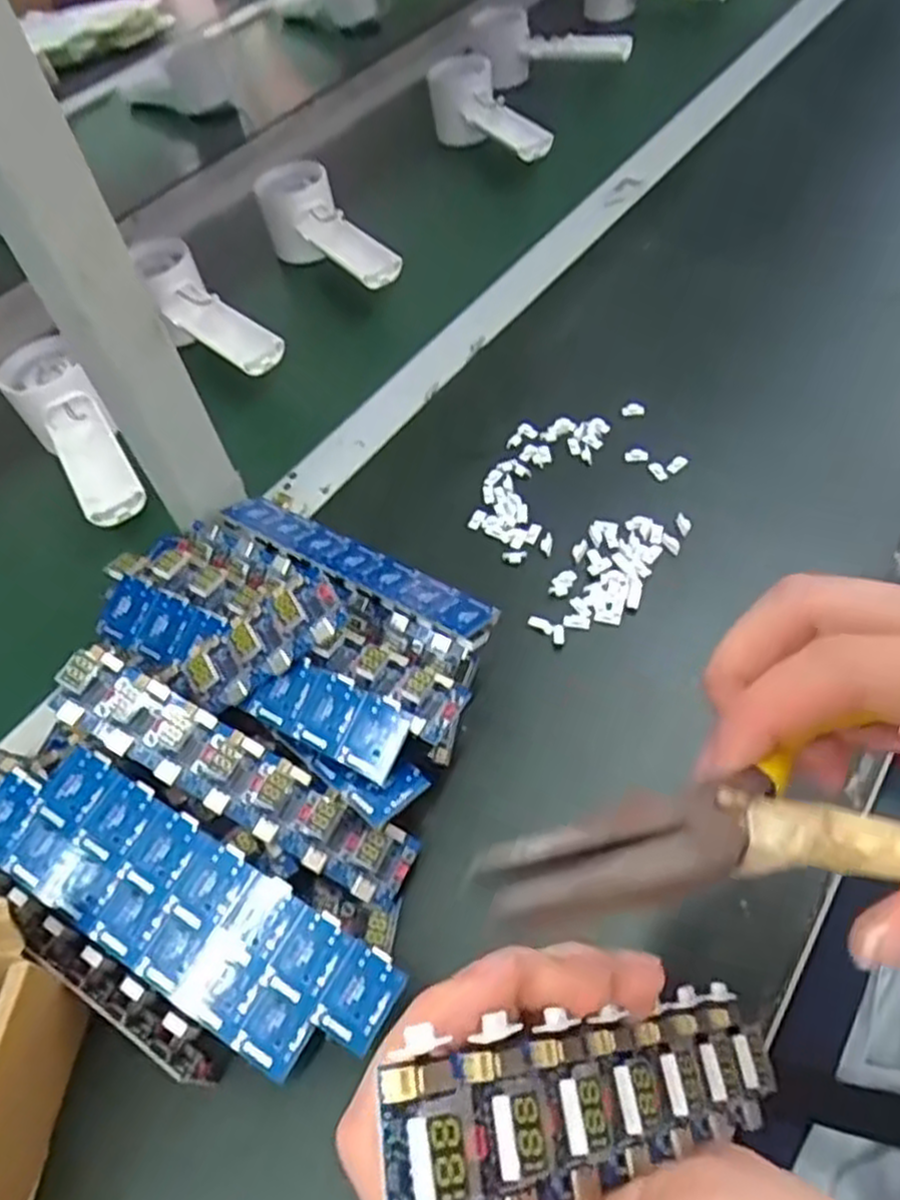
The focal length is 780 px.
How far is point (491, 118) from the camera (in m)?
0.657
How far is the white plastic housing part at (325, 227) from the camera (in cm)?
58.9
